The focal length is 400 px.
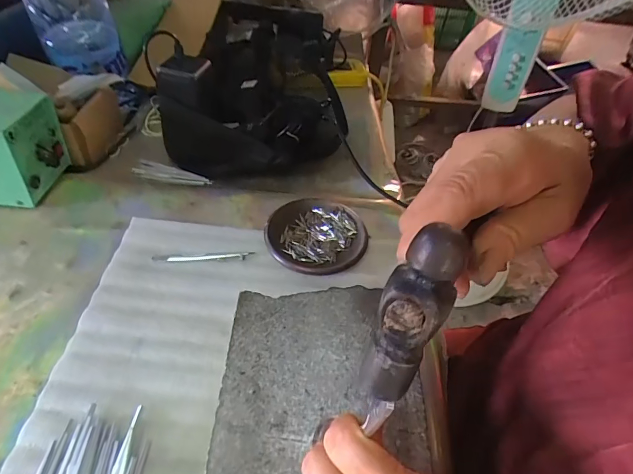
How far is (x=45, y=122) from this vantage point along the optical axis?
48.2cm

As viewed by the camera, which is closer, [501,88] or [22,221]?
[22,221]

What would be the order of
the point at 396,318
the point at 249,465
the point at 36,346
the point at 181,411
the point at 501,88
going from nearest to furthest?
the point at 396,318, the point at 249,465, the point at 181,411, the point at 36,346, the point at 501,88

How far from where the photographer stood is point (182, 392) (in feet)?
1.119

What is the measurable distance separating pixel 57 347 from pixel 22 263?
12.3cm

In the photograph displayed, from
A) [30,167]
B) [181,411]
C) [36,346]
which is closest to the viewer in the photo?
[181,411]

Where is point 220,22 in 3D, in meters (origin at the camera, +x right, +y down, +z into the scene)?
(-0.194, -0.432, 0.808)

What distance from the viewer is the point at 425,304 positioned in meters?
0.121

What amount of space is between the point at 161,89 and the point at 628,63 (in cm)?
246.3

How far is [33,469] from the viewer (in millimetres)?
297

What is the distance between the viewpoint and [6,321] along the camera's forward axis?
0.381m

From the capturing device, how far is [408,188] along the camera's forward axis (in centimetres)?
138.3

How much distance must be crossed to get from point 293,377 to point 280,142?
1.091ft

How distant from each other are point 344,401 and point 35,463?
0.773 ft

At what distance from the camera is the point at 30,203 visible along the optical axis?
1.545 feet

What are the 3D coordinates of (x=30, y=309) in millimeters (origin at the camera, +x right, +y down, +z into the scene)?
(-278, 71, 391)

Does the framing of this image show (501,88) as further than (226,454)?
Yes

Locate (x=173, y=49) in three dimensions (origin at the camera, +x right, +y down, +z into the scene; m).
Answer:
(-0.178, -0.233, 0.501)

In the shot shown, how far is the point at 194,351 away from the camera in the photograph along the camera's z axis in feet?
1.215

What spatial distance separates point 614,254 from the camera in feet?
0.849

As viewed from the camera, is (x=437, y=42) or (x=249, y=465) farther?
(x=437, y=42)

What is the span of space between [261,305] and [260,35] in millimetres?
500

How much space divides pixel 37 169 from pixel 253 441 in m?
0.408
